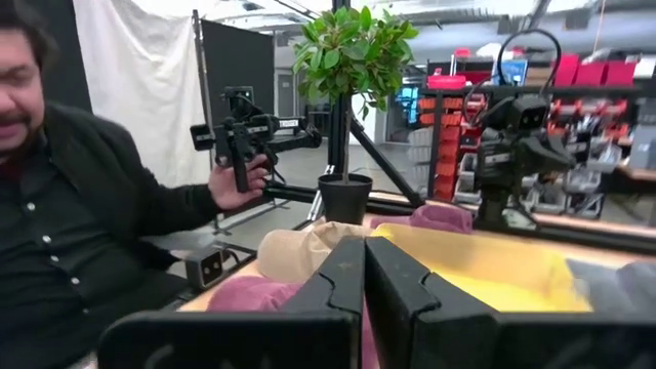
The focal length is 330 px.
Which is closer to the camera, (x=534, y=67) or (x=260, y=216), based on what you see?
(x=534, y=67)

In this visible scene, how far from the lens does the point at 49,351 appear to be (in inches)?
13.92

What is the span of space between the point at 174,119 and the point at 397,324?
2.545 m

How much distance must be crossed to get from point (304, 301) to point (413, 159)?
281.0 cm

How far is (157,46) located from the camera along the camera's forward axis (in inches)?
83.06

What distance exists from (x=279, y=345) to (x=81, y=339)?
45.9cm

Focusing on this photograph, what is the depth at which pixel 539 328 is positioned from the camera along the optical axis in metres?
0.035

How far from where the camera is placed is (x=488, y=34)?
4052 mm

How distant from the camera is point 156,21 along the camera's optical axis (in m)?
2.079

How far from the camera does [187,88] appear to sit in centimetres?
236.0

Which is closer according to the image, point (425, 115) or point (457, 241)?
point (457, 241)

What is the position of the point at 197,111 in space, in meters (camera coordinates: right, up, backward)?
(-0.991, 0.561, -2.475)

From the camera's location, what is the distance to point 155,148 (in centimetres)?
220.1

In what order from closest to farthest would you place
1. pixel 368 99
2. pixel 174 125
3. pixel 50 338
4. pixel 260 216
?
pixel 50 338, pixel 368 99, pixel 174 125, pixel 260 216

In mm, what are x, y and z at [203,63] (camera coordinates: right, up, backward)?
(-920, 899, -2406)

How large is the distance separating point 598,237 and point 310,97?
0.611m

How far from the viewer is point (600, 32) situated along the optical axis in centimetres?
364.5

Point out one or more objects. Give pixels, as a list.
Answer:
- person (71,221)
